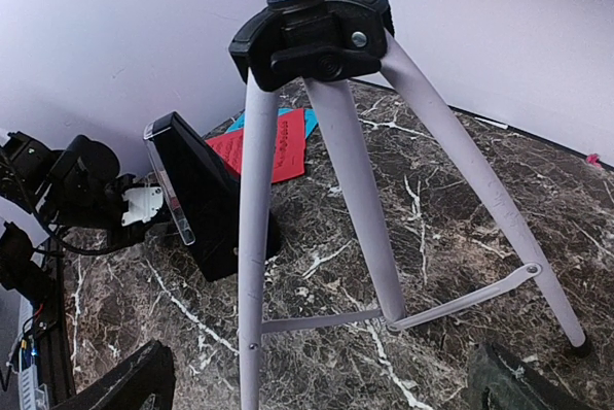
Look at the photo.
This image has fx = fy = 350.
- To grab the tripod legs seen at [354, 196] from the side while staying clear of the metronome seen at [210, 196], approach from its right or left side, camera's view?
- Right
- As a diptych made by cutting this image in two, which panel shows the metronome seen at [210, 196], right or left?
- Left
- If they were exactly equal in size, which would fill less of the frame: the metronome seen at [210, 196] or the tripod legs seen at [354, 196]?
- The metronome
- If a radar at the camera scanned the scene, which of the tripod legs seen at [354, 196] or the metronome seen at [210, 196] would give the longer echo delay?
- The metronome
